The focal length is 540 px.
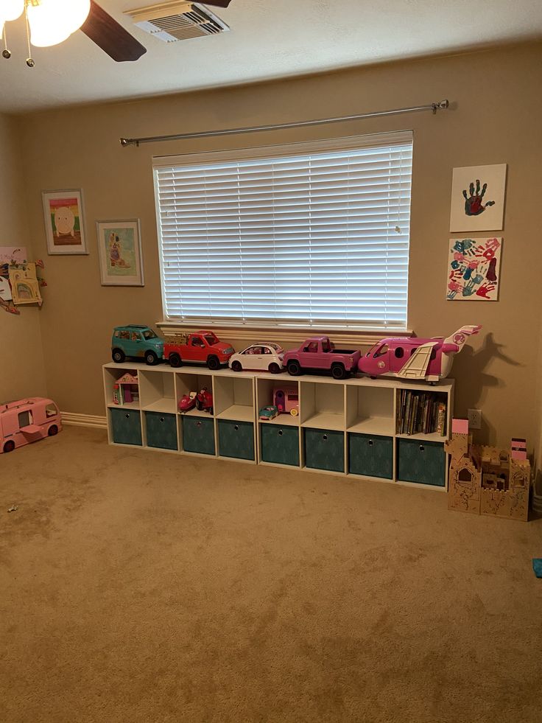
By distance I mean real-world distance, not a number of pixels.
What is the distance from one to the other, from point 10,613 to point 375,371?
2.15 m

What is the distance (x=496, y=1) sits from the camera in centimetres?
228

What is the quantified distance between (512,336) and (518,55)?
1.49 meters

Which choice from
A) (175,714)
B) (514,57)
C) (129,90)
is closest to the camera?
(175,714)

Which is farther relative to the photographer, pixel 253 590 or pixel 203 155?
pixel 203 155

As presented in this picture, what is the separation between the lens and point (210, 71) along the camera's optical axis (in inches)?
123

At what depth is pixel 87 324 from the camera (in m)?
4.20

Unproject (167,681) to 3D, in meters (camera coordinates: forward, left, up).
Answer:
(1.77, 0.34, -1.05)

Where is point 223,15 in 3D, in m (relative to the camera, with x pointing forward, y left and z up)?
(2.38, 0.21, 1.53)

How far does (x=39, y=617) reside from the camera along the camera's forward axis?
6.88ft

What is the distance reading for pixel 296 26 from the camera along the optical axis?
2.52 metres

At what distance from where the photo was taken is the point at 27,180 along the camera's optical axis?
4145 millimetres

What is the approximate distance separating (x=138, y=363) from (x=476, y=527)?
2.39m

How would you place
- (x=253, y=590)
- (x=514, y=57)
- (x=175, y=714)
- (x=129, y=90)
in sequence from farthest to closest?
(x=129, y=90), (x=514, y=57), (x=253, y=590), (x=175, y=714)

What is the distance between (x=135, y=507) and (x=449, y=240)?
2348 mm

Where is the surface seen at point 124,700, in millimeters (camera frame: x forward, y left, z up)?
(1695, 464, -1069)

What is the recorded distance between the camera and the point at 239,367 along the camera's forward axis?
3504mm

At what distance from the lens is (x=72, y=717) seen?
164 cm

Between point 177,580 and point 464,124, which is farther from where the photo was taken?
point 464,124

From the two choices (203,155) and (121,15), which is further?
(203,155)

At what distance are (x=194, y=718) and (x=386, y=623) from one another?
0.77m

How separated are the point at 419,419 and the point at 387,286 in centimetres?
85

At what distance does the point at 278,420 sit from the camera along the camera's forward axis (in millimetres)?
3414
